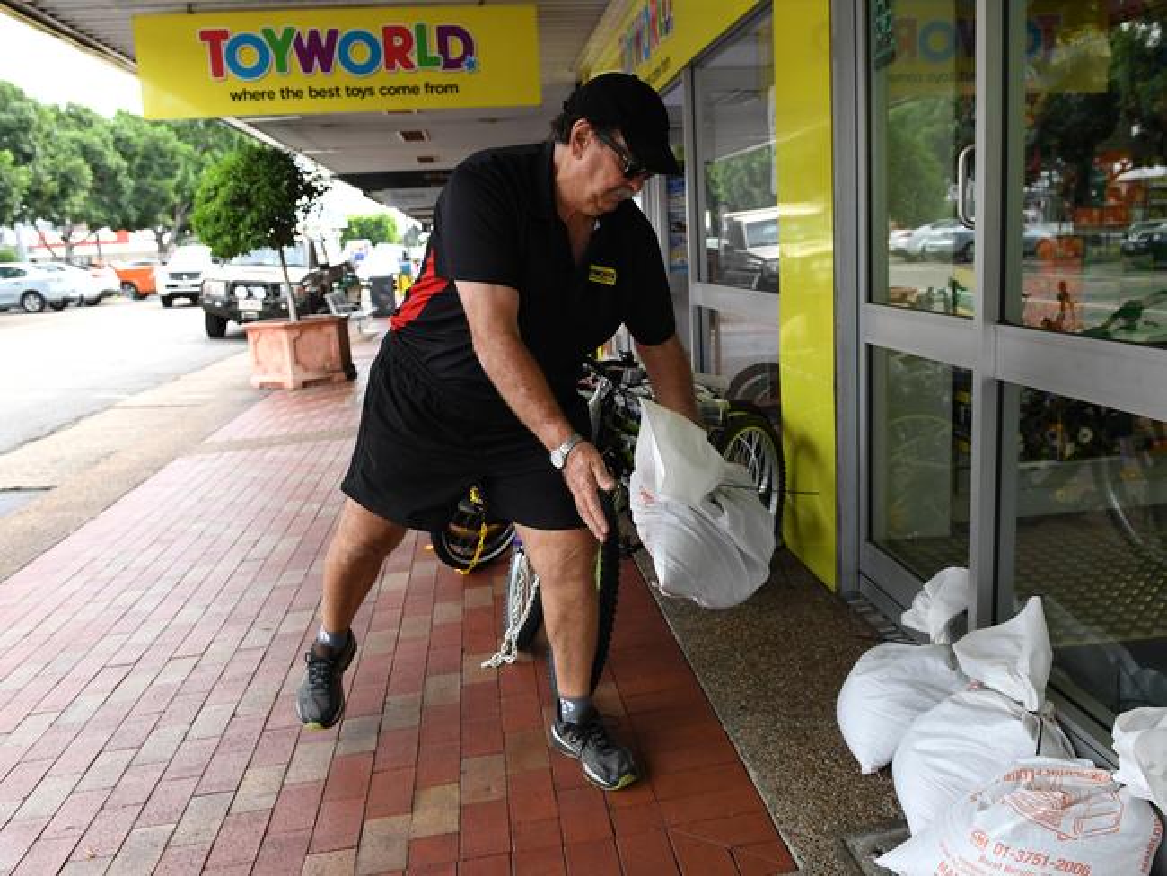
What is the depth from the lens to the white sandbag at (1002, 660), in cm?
262.5
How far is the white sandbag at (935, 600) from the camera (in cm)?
322.5
